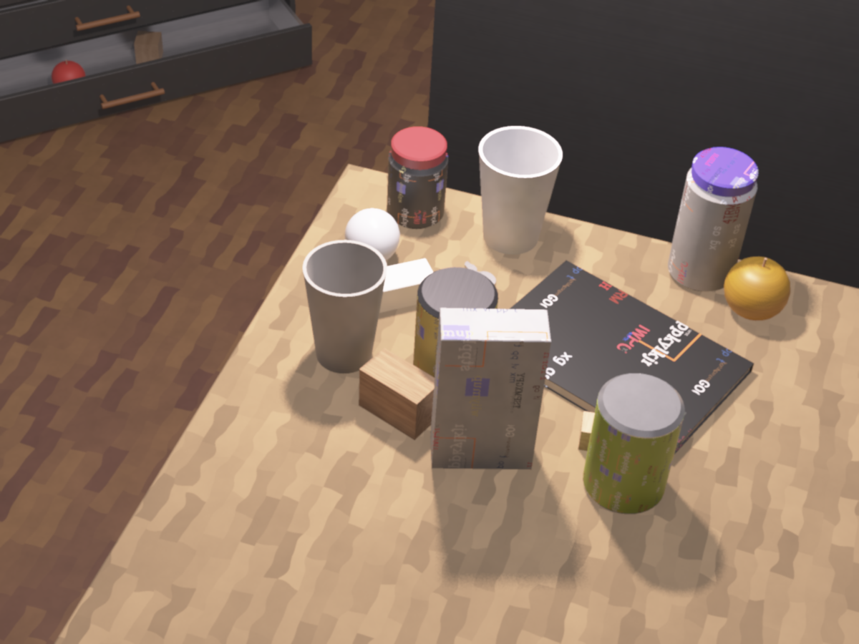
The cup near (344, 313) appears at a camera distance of 1.30 m.
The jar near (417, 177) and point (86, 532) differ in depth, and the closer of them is the jar near (417, 177).
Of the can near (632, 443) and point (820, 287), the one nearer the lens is the can near (632, 443).
